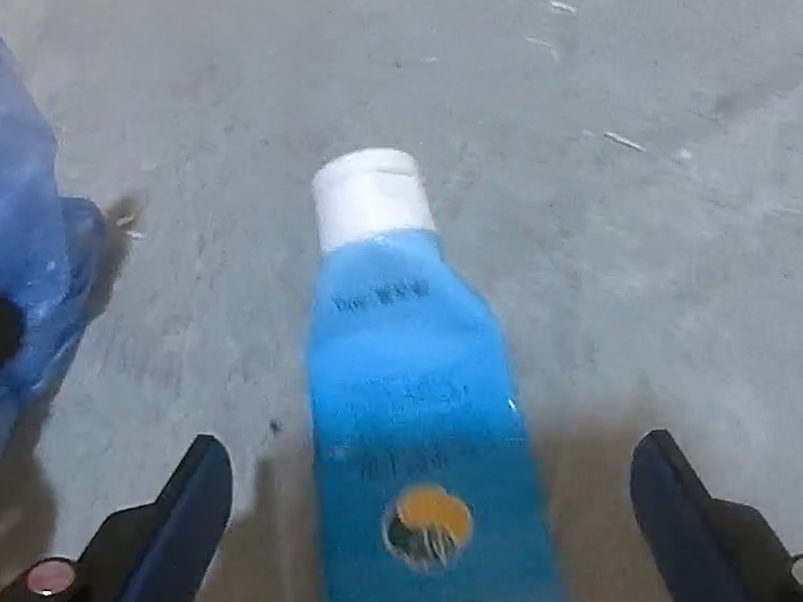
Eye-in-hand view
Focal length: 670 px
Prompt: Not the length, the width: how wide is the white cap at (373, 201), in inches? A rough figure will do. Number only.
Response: 1

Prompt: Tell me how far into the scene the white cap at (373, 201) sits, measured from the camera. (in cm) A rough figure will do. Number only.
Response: 15

